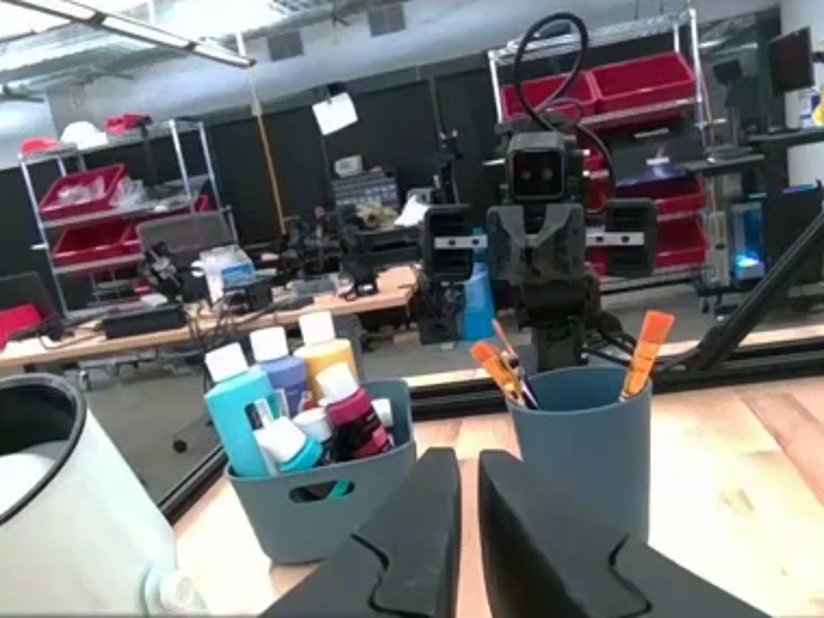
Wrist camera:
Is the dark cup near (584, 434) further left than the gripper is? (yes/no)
No.
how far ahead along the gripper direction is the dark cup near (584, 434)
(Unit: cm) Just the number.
26
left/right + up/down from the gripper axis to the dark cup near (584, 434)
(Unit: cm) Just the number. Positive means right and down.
[9, 11]
